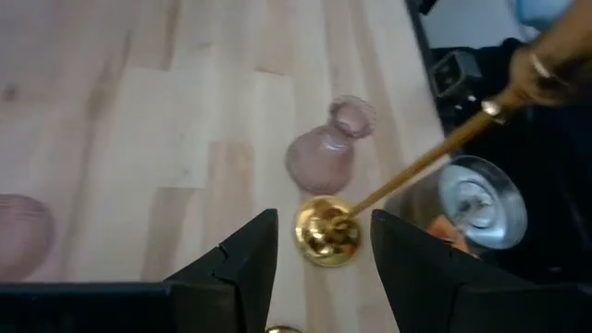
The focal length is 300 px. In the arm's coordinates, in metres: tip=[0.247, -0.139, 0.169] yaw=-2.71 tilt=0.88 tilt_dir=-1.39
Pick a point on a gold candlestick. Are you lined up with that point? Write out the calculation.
Gold candlestick: pixel (328, 232)
Where the gripper would land if lowered straight down: (251, 282)
Offset right in the image ≈ 0.070 m
Offset up in the image ≈ 0.047 m
Image right, in the arm's axes = (cos(yaw), sin(yaw)) = (cos(-2.71), sin(-2.71)) = (-0.908, -0.418)
Image up, in the arm's axes = (-sin(yaw), cos(yaw)) = (0.418, -0.908)
Move = offset right · image right + offset up · image up = 0.070 · (-0.908, -0.418) + 0.047 · (0.418, -0.908) = (-0.044, -0.072) m
New position = tip + move = (0.247, -0.139) + (-0.044, -0.072) = (0.203, -0.211) m
Distance to move = √((-0.044)² + (-0.072)²) = 0.084 m
Lined up (within 0.02 m)? 0.084 ≥ 0.02, so no
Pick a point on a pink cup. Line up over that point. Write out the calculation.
Pink cup: pixel (323, 153)
Where the gripper would land if lowered straight down: (251, 282)
Offset right in the image ≈ 0.049 m
Offset up in the image ≈ 0.105 m
Image right, in the arm's axes = (cos(yaw), sin(yaw)) = (cos(-2.71), sin(-2.71)) = (-0.908, -0.418)
Image up, in the arm's axes = (-sin(yaw), cos(yaw)) = (0.418, -0.908)
Move = offset right · image right + offset up · image up = 0.049 · (-0.908, -0.418) + 0.105 · (0.418, -0.908) = (-0.001, -0.116) m
New position = tip + move = (0.247, -0.139) + (-0.001, -0.116) = (0.246, -0.255) m
Distance to move = √((-0.001)² + (-0.116)²) = 0.116 m
Lined up before the move (within 0.02 m)? 0.116 ≥ 0.02, so no
